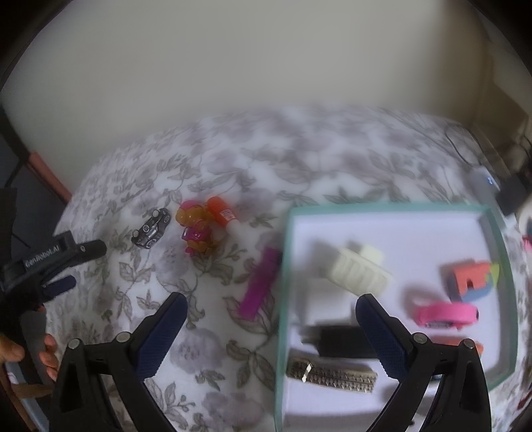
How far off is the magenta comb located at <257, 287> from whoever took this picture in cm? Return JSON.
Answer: {"answer_cm": 20.4}
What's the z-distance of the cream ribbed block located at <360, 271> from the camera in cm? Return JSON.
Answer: {"answer_cm": 14.8}
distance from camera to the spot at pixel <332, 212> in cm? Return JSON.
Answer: {"answer_cm": 21.4}
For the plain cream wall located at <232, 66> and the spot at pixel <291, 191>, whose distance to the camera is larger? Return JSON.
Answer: {"answer": "plain cream wall located at <232, 66>"}
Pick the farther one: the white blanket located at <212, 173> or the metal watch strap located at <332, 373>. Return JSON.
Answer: {"answer": "white blanket"}
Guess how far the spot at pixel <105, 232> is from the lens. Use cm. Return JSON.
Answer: {"answer_cm": 32.5}
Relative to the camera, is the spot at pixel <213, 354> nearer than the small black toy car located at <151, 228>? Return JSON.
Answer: {"answer": true}
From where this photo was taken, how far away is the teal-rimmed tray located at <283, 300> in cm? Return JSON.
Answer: {"answer_cm": 17.3}
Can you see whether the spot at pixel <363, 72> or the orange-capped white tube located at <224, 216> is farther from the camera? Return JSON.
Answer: {"answer": "spot at pixel <363, 72>"}
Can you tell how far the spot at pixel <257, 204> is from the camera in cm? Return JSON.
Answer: {"answer_cm": 26.6}
